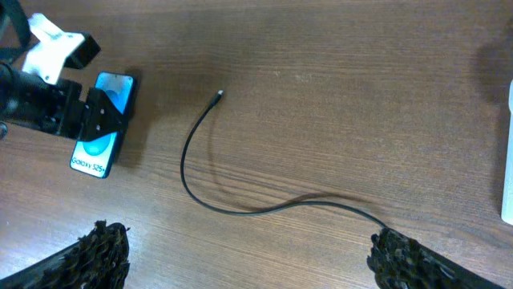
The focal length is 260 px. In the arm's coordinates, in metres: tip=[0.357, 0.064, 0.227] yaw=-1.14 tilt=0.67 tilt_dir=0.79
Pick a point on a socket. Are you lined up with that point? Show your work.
Socket: pixel (510, 177)
Where the gripper would land if lowered straight down: (307, 208)
Gap right in the image ≈ 0.205 m
Gap up in the image ≈ 0.034 m
Image right, in the arm's axes = (cos(yaw), sin(yaw)) = (cos(-1.14), sin(-1.14)) = (0.418, -0.909)
Image up, in the arm's axes = (-sin(yaw), cos(yaw)) = (0.909, 0.418)
Move = gap right * image right + gap up * image up = 0.205 * (0.418, -0.909) + 0.034 * (0.909, 0.418) = (0.117, -0.172) m
Target = tip + move = (0.357, 0.064) + (0.117, -0.172) = (0.474, -0.108) m
Distance to move = sqrt(0.117^2 + (-0.172)^2) = 0.208 m
Lined up (within 0.02 m)? 0.208 >= 0.02, so no
